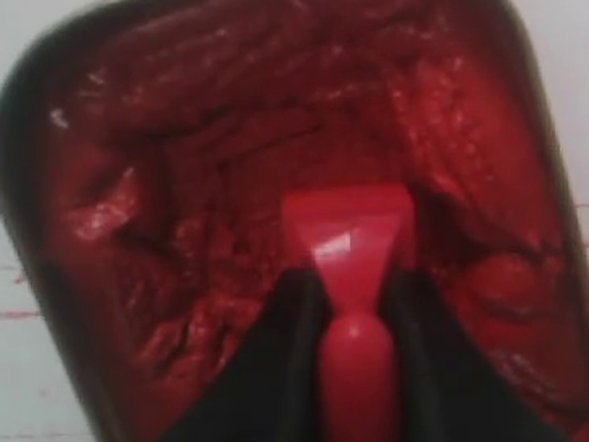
### Tell me if pixel (546, 42) is nearer to the camera than 5 cm. Return a boolean.
false

### Tell me if pixel (444, 289) is nearer to the camera than 7 cm. Return a boolean.
false

### Tell me if pixel (338, 410) is nearer to the camera than 17 cm. Return a boolean.
true

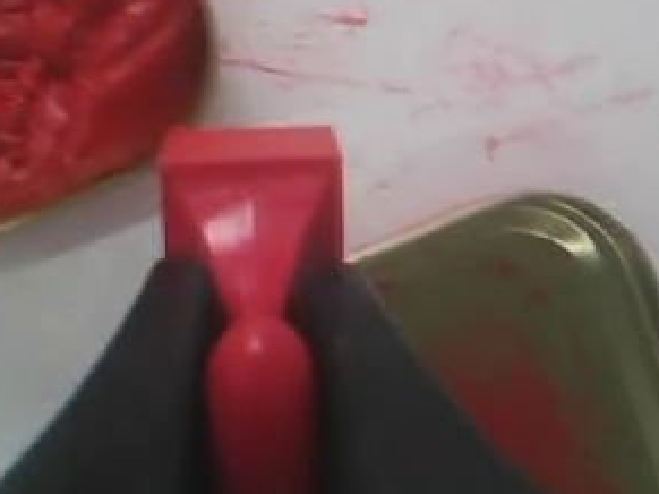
### Tell me if pixel (48, 223) is nearer to the camera than 40 cm. Return a boolean.
true

### Tell me if pixel (442, 62) is nearer to the camera than 46 cm. Return a boolean.
true

### Tell me if pixel (66, 291) is nearer to the camera than 50 cm. Return a boolean.
true

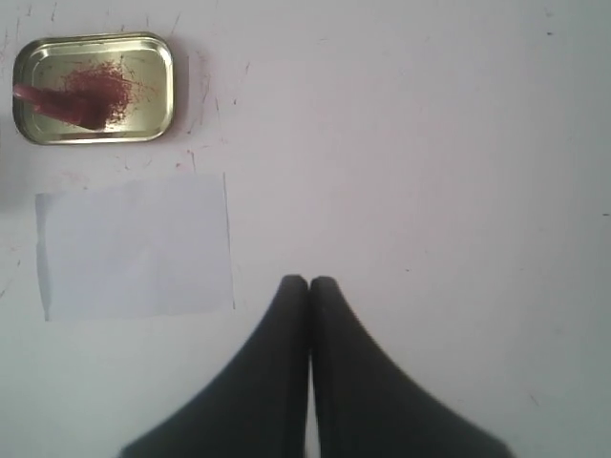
### Tell me if pixel (331, 322) is nearer to the camera than 19 cm. Return a boolean.
true

### Tell me if pixel (558, 359) is nearer to the camera than 20 cm. Return a boolean.
false

### Tell me if pixel (495, 122) is nearer to the camera than 16 cm. Return a boolean.
false

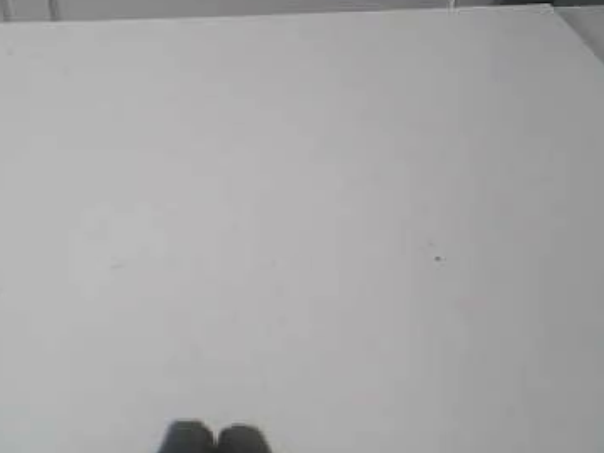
### Tell me if pixel (259, 99) is nearer to the camera than 100 cm. Return a boolean.
true

### Tell me if pixel (490, 197) is nearer to the camera than 100 cm. Return a boolean.
true

### Tell me if pixel (395, 220) is nearer to the camera than 90 cm. Return a boolean.
true

